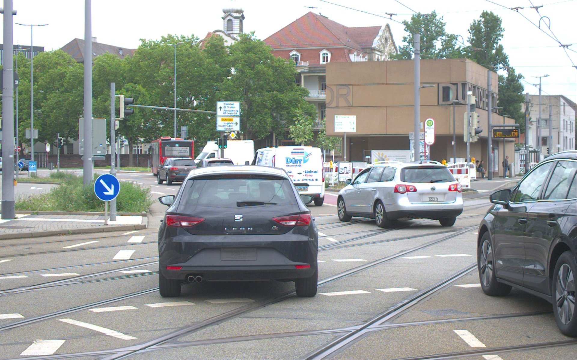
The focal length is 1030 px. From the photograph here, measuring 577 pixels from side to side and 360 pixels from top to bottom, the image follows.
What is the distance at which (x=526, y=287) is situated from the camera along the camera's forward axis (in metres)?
10.5

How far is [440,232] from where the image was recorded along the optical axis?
21.3 m

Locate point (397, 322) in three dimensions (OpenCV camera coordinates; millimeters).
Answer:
(1051, 1371, 9737)

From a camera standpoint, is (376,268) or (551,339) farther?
(376,268)

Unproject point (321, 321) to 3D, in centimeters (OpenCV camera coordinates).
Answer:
(33, 137, 978)

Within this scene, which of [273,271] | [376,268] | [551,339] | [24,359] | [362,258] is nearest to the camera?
[24,359]

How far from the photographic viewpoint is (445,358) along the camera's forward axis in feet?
25.8

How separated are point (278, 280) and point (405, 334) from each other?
66.9 inches

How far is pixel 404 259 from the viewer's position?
15634 mm

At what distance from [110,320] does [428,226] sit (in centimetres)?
1418

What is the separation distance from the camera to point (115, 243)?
60.0 ft

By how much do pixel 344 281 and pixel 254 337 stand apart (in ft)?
13.6

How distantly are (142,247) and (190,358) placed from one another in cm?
996

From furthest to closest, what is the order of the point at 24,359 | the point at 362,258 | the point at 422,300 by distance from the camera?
the point at 362,258 > the point at 422,300 > the point at 24,359

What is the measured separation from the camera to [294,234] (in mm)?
10303

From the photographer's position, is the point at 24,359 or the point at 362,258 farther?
the point at 362,258

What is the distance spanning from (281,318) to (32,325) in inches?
90.9

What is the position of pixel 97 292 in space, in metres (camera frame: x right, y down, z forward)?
(-2.13, 1.31, 11.64)

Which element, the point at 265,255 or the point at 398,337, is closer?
the point at 398,337

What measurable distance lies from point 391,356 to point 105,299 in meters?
4.14

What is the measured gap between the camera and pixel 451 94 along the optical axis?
6383 cm

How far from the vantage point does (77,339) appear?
8748 mm

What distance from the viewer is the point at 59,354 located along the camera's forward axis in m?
8.07
